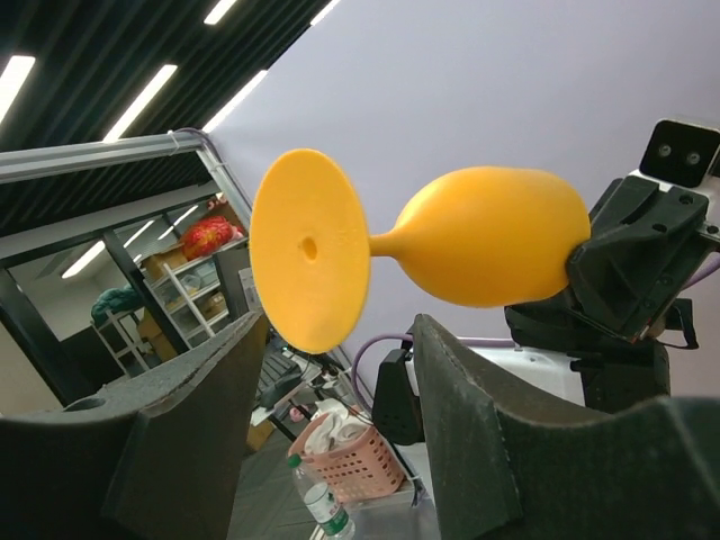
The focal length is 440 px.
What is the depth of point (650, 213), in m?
0.278
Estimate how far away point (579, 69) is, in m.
0.618
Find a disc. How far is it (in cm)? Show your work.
Pixel: (308, 225)
Edges: (300, 149), (319, 352)
Size in the image = sqrt((319 - 300)^2 + (352 - 149)^2) = 204 px
Real size ≈ 7.1 cm
Distance = focal length * real size / size in the image = 440 * 7.1 / 204 = 15.3 cm
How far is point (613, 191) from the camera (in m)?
0.324
